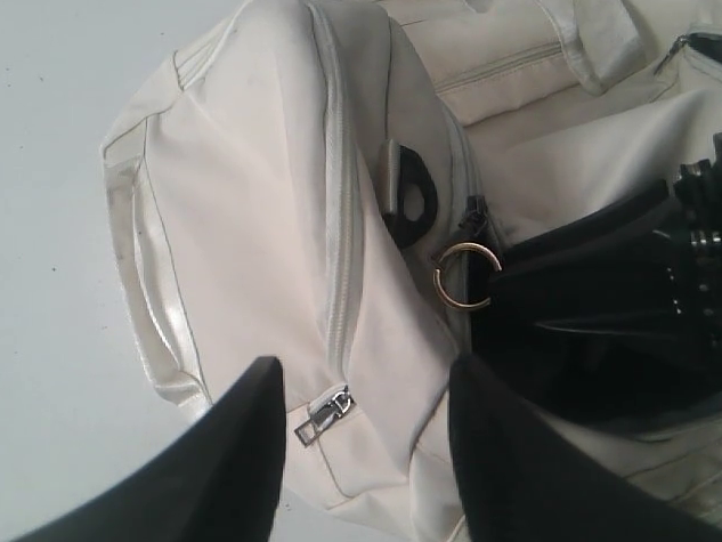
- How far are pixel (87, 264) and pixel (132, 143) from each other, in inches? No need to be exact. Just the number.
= 4
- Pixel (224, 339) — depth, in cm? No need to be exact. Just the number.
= 31
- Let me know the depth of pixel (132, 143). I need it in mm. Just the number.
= 351
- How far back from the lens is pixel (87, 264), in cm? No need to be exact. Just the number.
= 38
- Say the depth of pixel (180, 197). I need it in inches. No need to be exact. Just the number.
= 13
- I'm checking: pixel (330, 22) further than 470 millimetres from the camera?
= Nope.
